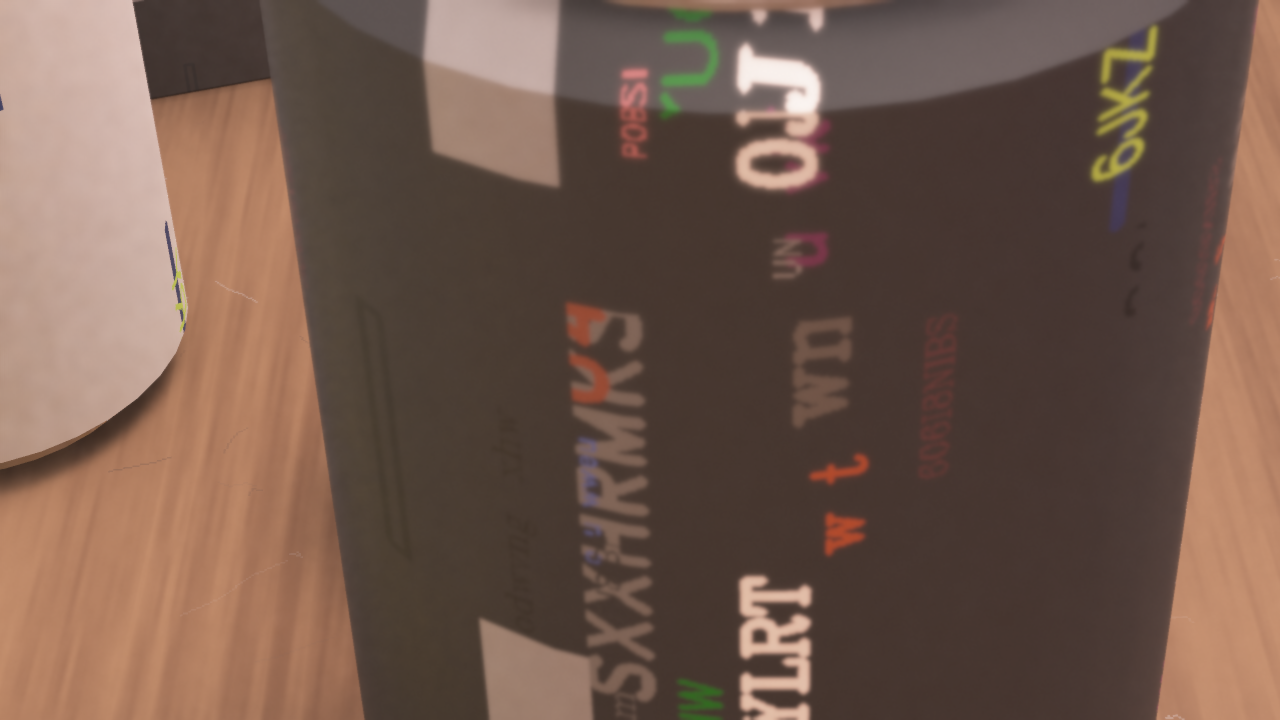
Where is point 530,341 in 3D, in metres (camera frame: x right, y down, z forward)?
(-0.009, -0.001, 0.193)

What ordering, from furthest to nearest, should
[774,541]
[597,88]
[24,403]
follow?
[24,403], [774,541], [597,88]

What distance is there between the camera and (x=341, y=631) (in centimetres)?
32.4

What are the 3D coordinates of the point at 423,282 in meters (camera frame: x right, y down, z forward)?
(-0.017, -0.006, 0.197)

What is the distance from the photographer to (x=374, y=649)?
24.1 cm

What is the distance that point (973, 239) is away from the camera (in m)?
0.185

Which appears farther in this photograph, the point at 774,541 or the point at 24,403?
the point at 24,403

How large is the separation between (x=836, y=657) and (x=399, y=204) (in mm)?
54

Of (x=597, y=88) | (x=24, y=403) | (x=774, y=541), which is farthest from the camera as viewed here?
(x=24, y=403)

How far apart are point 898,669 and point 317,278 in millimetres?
60

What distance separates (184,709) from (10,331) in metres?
0.058

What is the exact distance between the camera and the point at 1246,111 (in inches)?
16.27

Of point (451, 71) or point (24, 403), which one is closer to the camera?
point (451, 71)

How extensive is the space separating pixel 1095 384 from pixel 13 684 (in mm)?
170

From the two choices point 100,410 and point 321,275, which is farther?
point 100,410

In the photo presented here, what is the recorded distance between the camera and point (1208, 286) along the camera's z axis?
215 mm

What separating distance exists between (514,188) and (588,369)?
0.017 m

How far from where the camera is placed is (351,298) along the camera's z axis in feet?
0.681

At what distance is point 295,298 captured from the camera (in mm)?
381

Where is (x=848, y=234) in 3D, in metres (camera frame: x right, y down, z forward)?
(0.015, -0.009, 0.182)

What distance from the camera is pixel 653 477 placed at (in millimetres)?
198

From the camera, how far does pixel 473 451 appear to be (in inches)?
8.07
